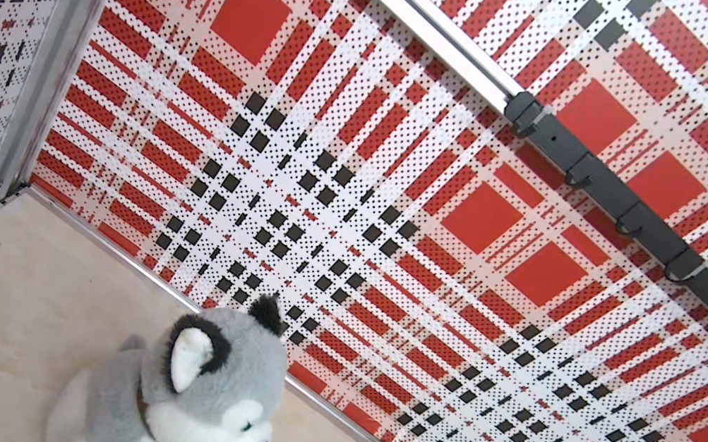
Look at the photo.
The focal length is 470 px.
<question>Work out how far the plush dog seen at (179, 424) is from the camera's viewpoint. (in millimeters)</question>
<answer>301 mm.</answer>
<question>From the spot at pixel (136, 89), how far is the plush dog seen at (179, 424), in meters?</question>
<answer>0.422 m.</answer>
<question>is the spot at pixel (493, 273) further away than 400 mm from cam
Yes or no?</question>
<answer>Yes.</answer>
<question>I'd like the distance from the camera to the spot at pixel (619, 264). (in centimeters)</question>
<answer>67.6 cm.</answer>
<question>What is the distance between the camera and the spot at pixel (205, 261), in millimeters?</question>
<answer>672 mm.</answer>
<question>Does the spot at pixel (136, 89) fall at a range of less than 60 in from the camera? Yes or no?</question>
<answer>Yes.</answer>
